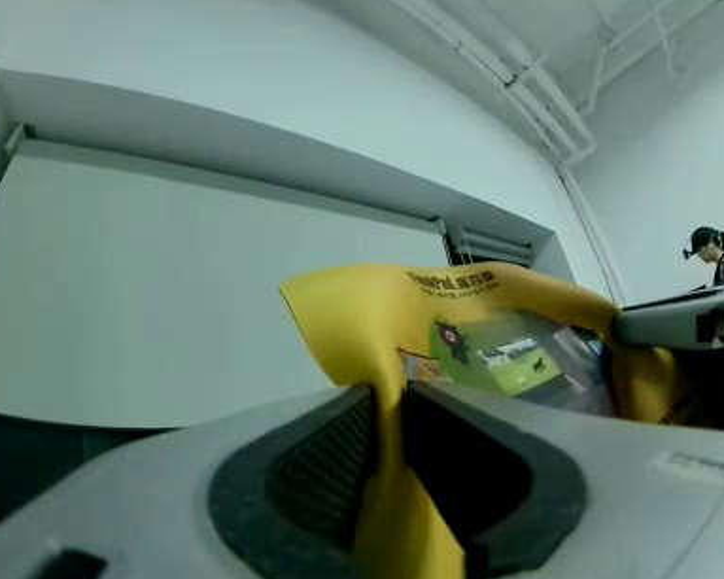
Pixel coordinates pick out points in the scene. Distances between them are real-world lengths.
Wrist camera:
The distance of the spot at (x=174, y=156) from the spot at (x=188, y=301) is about 343 millimeters.
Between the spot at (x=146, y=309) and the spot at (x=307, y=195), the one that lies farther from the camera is the spot at (x=307, y=195).
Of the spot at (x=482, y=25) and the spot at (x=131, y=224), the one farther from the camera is the spot at (x=482, y=25).
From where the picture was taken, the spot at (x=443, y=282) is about 189 millimeters away.
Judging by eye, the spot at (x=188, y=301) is 501 millimeters from the camera.
